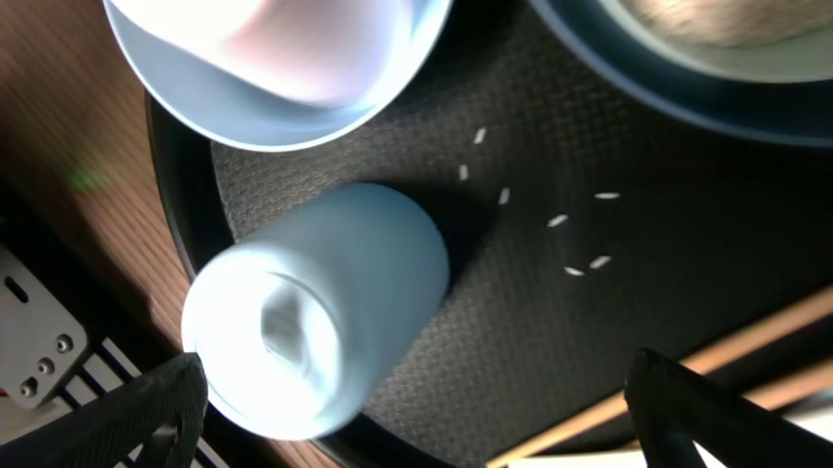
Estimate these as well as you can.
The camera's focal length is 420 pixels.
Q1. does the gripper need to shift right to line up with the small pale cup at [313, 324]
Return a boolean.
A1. False

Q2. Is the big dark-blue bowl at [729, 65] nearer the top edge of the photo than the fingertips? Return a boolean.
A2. True

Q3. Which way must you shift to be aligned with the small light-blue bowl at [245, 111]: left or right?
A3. left

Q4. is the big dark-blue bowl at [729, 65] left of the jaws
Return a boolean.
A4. False

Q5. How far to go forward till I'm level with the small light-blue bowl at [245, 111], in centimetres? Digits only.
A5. 8.6

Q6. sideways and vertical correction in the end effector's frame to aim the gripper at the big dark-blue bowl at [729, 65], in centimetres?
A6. 10.6 right; 6.4 up

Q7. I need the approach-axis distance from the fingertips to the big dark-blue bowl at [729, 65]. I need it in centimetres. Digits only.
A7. 8.0

